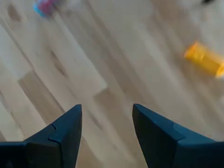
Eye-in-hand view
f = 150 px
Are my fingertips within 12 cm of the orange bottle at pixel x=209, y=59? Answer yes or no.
No

